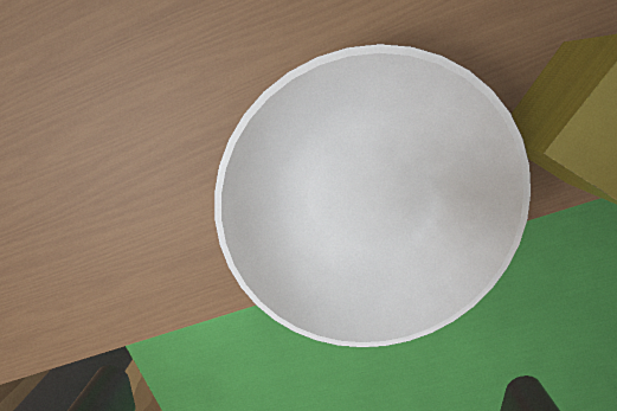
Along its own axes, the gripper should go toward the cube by 4.5 inches right and 2.2 inches up.
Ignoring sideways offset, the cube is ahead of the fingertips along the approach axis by 3.7 inches.
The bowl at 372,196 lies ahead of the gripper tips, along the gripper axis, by 5.5 inches.
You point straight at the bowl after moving 1.2 inches right and 0.4 inches up.
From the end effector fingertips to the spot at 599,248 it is 8.7 inches.
